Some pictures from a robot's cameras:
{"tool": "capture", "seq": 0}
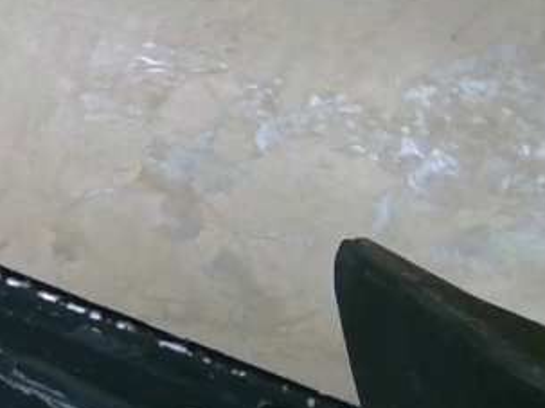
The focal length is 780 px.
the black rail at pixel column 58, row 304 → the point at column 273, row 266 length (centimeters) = 11.5
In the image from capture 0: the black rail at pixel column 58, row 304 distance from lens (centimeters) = 38.3
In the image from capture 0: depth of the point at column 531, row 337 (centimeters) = 10.2
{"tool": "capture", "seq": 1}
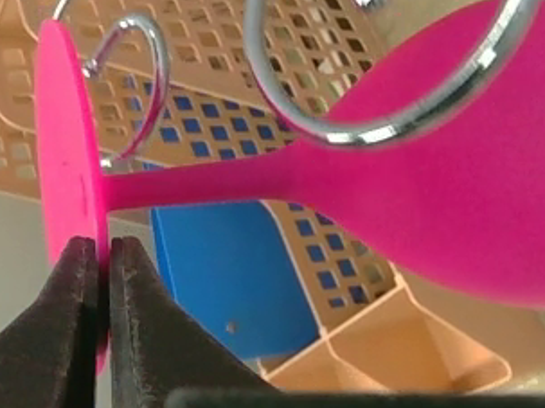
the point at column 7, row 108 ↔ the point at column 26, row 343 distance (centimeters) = 44.3
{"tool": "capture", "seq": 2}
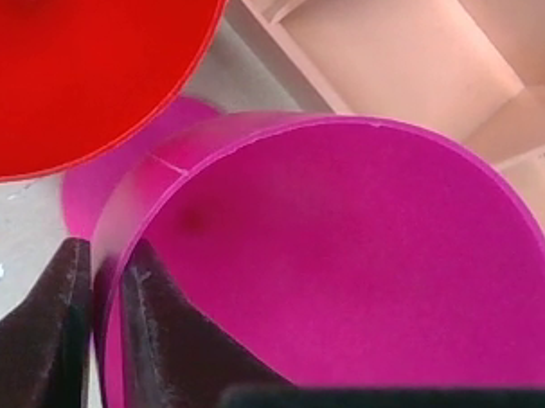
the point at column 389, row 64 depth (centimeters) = 28.6
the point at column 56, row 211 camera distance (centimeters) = 28.7
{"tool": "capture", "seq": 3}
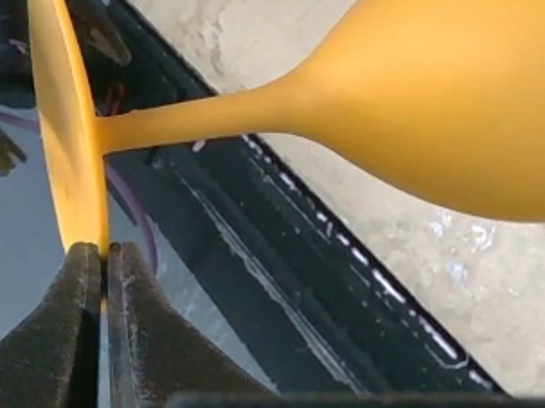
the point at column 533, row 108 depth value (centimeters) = 16.8
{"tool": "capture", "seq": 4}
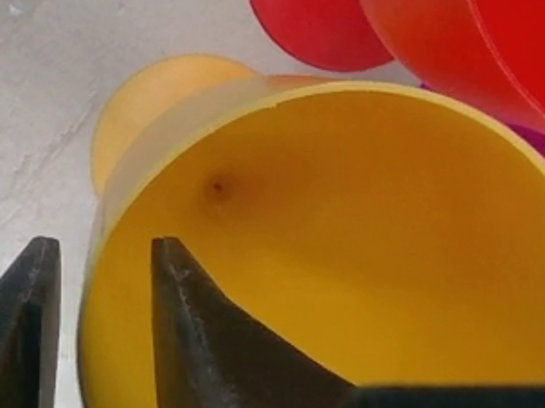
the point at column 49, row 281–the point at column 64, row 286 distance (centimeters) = 16.3
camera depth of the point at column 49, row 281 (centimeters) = 12.5
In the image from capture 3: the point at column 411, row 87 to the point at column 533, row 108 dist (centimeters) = 2.4
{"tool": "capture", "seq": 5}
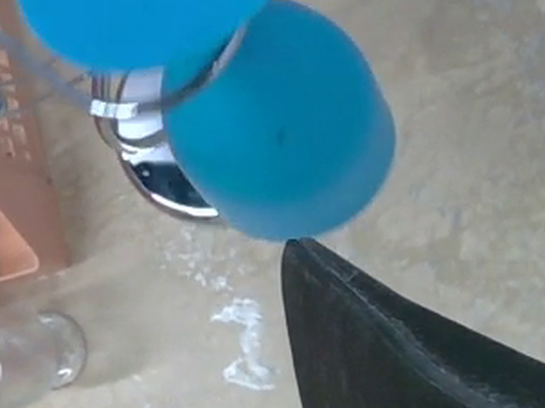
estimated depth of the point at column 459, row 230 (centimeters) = 49.1
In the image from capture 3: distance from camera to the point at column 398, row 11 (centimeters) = 17.0
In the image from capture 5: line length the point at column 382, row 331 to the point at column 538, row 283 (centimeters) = 40.1
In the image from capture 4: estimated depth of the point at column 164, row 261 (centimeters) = 12.5
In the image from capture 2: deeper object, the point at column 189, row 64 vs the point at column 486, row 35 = point at column 486, row 35
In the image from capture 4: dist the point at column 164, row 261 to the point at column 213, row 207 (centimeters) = 8.4
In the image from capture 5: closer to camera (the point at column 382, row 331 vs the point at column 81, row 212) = point at column 382, row 331
